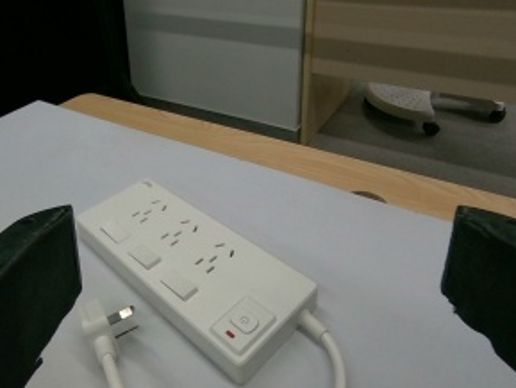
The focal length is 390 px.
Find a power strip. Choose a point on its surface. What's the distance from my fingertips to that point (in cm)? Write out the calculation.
Where the fingertips would meet: at (255, 215), depth ≈ 11.2 cm
Power strip: at (231, 295), depth ≈ 27.9 cm
Forward = object depth - fingertip depth = 27.9 - 11.2 = 16.7 cm
Right of the fingertips ≈ -0.4 cm
Down from the fingertips ≈ 6.8 cm
Total distance = sqrt(forward^2 + right^2 + down^2) = sqrt(16.7^2 + (-0.4)^2 + 6.8^2) = 18.0 cm
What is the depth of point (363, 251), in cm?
33.9
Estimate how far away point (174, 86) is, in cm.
187.9
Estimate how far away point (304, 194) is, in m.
0.411
